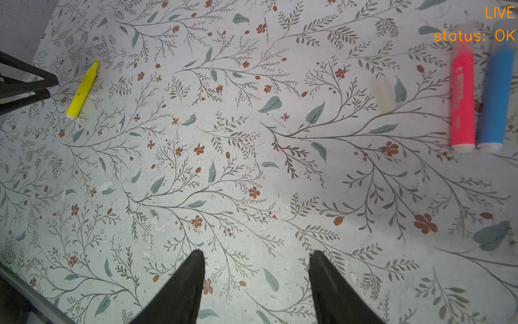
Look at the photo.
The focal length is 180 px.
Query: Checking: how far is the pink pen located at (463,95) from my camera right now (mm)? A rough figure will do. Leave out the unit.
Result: 182
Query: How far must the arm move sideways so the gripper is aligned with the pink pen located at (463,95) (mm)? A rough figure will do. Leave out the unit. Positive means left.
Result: -210
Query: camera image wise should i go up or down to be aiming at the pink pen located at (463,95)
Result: up
